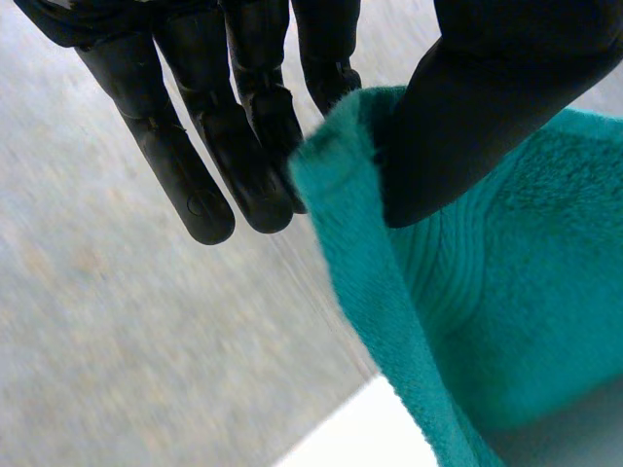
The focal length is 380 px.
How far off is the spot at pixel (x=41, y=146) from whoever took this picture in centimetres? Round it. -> ~54 cm.
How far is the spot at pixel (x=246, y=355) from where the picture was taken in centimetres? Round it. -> ~58 cm.
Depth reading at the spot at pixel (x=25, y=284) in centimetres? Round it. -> ~51 cm.
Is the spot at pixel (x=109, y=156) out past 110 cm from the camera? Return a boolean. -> False
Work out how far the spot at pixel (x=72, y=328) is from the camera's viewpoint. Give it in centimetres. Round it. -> ~52 cm.
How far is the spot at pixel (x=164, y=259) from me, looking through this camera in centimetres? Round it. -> ~57 cm.
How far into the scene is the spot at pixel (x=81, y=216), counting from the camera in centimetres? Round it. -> ~54 cm.
